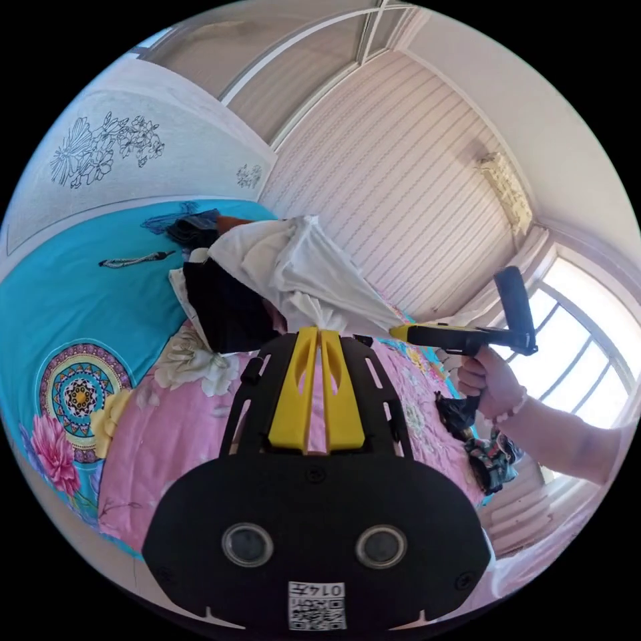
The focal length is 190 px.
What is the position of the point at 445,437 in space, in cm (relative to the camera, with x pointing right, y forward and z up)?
(54.5, 65.0, -49.0)

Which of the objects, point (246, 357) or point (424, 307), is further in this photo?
point (424, 307)

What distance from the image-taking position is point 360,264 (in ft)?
5.541

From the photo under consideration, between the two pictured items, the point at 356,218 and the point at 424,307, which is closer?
the point at 356,218

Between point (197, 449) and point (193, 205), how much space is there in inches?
35.12

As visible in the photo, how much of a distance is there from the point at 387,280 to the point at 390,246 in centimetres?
34.8

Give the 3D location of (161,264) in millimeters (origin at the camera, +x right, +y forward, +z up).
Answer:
(-405, 349, 156)

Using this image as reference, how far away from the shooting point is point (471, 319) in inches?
65.79

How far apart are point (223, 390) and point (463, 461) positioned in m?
1.035

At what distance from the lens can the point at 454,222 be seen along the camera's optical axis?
1.386 m

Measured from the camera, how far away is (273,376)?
0.271 ft

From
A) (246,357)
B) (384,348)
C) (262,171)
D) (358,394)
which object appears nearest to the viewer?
(358,394)

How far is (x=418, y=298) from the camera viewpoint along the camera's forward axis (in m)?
1.876

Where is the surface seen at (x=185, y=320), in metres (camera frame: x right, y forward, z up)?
(-0.281, 0.323, 0.013)

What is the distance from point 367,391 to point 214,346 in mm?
293

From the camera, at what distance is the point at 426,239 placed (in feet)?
4.972

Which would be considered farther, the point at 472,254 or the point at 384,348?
the point at 472,254

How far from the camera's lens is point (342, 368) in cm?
9.0

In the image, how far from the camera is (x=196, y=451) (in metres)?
0.182

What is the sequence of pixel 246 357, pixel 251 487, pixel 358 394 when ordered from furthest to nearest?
pixel 246 357
pixel 358 394
pixel 251 487

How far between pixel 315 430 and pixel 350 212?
161.7cm

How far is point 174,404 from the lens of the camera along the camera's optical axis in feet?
0.677

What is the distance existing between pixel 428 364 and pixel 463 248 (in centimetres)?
132.1
